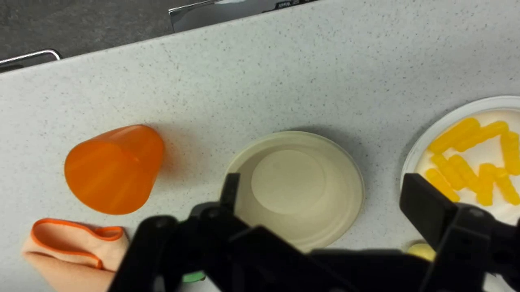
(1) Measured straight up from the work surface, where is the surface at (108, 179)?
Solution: around 8.1 centimeters
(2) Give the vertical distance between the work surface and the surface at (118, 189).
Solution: around 8.0 centimeters
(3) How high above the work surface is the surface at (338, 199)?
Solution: around 1.6 centimeters
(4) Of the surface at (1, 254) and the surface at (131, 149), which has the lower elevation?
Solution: the surface at (1, 254)
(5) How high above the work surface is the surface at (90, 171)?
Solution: around 8.1 centimeters
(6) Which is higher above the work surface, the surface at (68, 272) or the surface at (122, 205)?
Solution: the surface at (122, 205)
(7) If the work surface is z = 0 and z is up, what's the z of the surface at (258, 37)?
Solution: around 0.0 centimeters
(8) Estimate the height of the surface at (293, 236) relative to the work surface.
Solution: around 1.7 centimeters
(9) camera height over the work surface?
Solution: around 31.4 centimeters
